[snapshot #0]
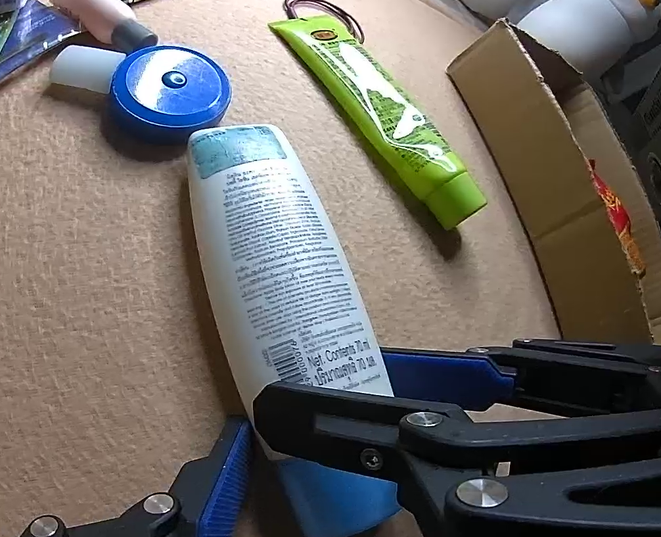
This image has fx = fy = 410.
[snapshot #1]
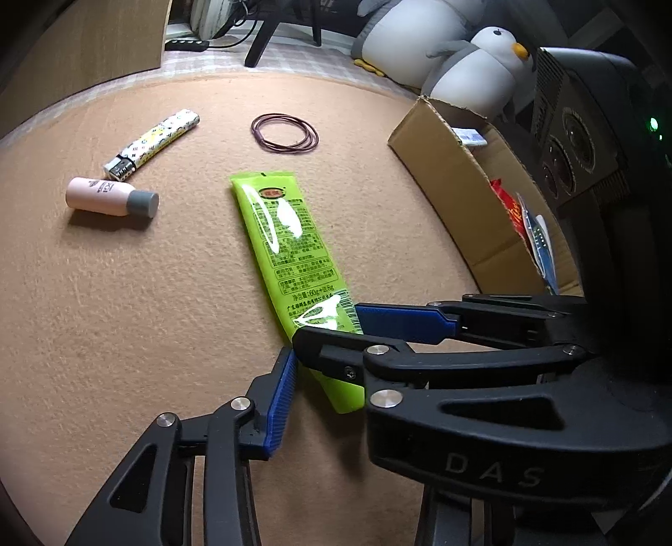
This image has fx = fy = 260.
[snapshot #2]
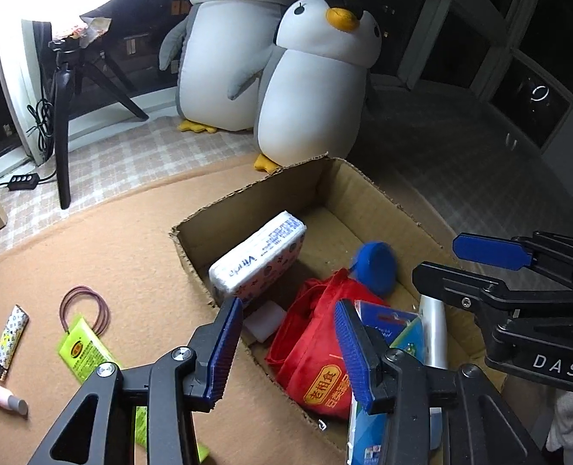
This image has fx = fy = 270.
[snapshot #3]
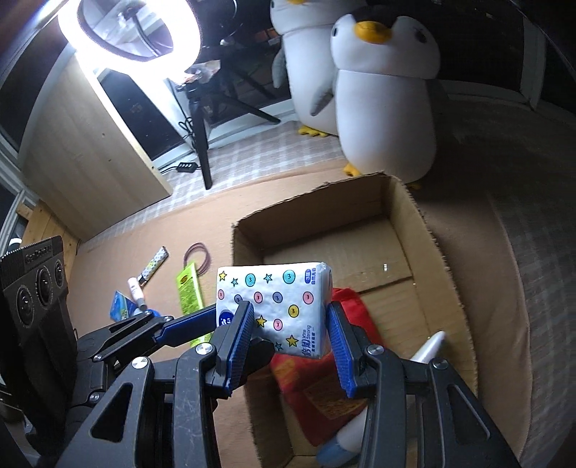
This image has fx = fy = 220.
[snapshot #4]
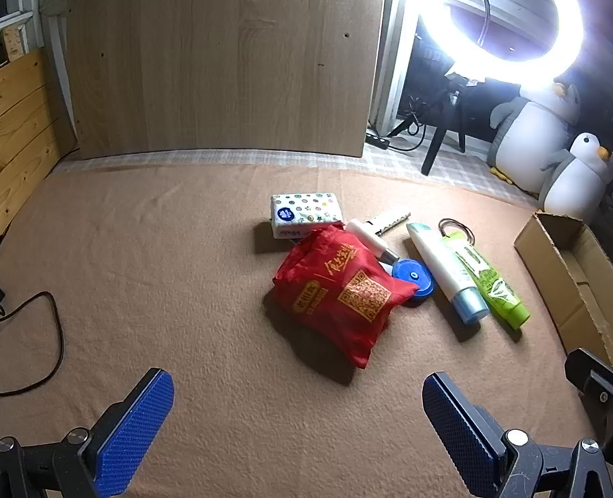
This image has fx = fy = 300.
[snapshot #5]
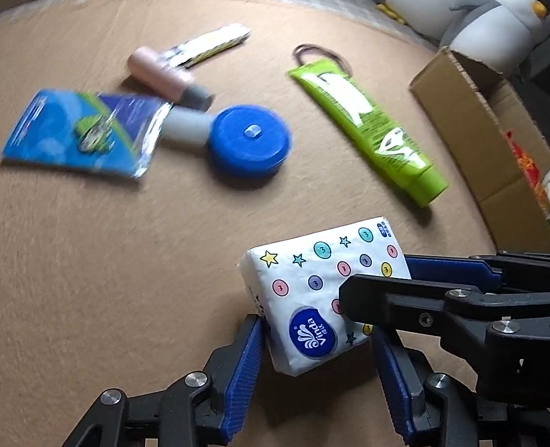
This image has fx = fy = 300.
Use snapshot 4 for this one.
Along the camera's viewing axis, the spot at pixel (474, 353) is 10.5 in out.
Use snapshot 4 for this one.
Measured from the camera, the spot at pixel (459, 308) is 11.1 in away.
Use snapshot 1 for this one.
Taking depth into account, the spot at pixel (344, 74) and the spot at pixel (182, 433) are 16.3 in apart.
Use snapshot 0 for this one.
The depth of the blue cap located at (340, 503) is 4.0 in.
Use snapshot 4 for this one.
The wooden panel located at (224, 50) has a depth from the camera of 15.3 in.
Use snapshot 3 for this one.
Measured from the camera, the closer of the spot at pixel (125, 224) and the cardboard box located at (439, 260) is the cardboard box located at (439, 260).
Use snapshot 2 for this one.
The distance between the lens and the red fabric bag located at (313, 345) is 6.5 in.
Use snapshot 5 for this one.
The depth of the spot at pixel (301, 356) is 4.2 in.
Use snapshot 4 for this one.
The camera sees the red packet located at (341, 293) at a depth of 9.9 in.
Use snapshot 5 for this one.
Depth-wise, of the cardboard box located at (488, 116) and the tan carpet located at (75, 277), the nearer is the tan carpet.
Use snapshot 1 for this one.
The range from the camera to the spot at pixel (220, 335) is 4.8 in.
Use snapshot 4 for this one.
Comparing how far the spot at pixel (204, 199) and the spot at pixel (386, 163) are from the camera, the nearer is the spot at pixel (204, 199).
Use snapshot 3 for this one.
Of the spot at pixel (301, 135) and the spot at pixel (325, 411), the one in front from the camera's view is the spot at pixel (325, 411).
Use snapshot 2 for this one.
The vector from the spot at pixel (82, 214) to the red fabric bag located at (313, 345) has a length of 10.7 in.
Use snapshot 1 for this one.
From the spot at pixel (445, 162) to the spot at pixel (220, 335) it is 8.3 in.
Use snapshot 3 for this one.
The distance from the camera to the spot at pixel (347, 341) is 3.3 in.
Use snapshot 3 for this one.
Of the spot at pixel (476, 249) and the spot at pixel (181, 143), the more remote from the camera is the spot at pixel (181, 143).
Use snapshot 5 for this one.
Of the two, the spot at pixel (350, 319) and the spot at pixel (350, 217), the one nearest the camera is the spot at pixel (350, 319).
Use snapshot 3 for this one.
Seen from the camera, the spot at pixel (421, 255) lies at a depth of 6.7 in.
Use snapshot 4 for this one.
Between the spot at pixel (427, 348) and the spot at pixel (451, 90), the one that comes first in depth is the spot at pixel (427, 348).
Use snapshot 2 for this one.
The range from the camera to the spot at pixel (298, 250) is 8.1 in.
